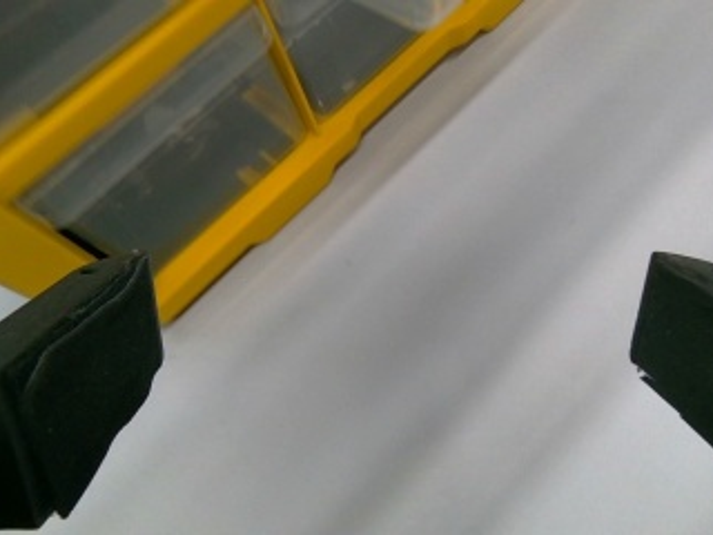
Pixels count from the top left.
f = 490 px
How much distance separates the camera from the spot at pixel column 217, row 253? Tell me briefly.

9.6 inches from the camera.

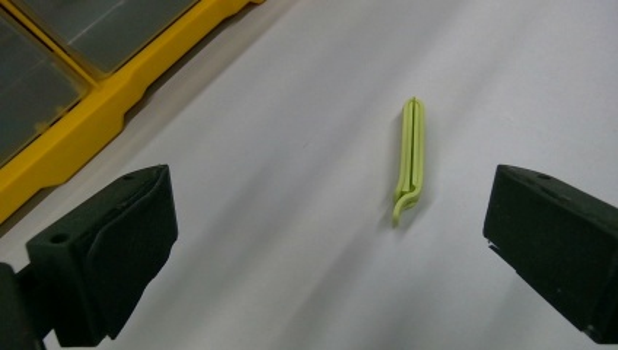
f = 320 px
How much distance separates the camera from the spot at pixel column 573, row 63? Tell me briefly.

6.6 inches from the camera.

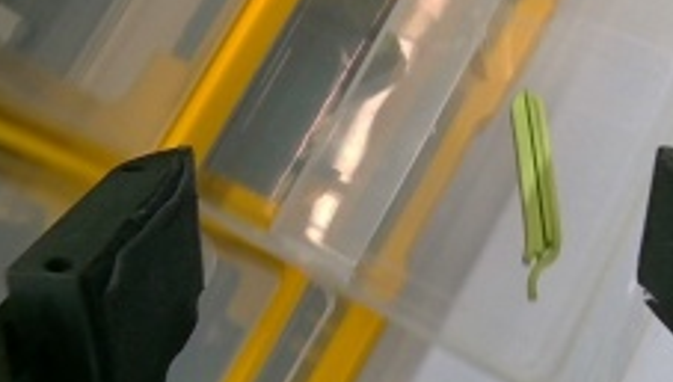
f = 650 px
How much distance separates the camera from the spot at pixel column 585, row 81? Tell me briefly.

13.0 inches from the camera.

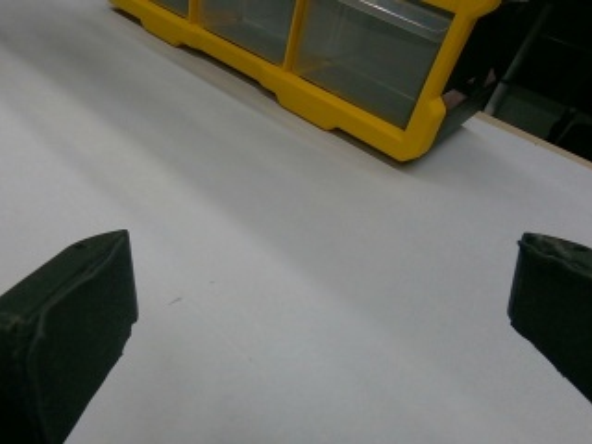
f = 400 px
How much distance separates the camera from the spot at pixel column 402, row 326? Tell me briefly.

7.6 inches from the camera.

